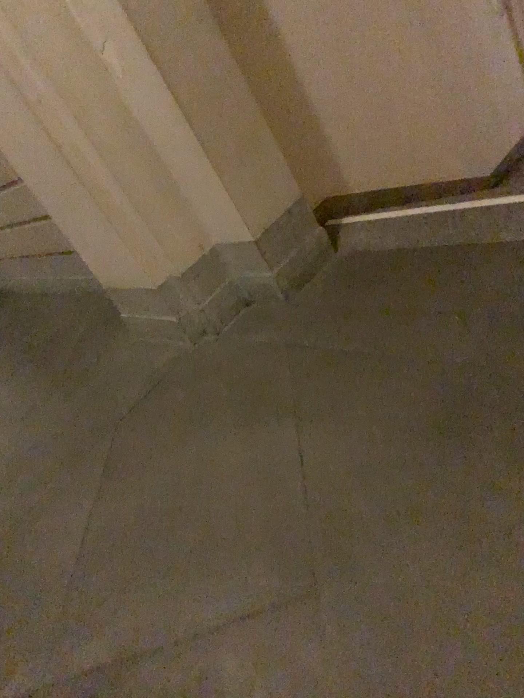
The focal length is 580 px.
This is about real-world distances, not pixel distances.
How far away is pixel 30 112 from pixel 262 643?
82.2 inches

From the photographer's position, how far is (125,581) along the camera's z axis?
1.72 m

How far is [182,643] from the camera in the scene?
56.6 inches

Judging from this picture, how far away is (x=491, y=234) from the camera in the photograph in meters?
2.32

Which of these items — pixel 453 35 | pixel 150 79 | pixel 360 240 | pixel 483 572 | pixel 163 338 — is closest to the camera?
pixel 483 572

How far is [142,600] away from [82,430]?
118 centimetres

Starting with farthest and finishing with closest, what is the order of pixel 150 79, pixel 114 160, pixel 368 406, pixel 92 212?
1. pixel 92 212
2. pixel 114 160
3. pixel 150 79
4. pixel 368 406

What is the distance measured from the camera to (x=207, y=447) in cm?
205

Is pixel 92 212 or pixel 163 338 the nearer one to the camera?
pixel 92 212

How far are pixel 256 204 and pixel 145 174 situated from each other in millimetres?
496

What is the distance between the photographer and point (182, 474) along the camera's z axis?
1.99 m

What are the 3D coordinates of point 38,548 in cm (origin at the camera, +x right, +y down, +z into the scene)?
(-80, 74, 207)

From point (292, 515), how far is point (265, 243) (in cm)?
133

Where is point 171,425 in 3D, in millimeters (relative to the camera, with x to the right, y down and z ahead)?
(-351, 332, 2295)

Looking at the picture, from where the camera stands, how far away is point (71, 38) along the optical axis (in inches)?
86.6

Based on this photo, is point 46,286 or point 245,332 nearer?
point 245,332

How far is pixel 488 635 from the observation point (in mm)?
1107

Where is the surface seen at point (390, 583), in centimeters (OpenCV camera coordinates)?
(29, 54, 129)

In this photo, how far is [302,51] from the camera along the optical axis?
3.03 m

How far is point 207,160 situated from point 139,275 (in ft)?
2.07

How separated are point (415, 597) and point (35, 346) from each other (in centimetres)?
346

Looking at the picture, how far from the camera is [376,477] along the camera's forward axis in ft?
5.12

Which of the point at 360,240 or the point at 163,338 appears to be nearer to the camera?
the point at 360,240
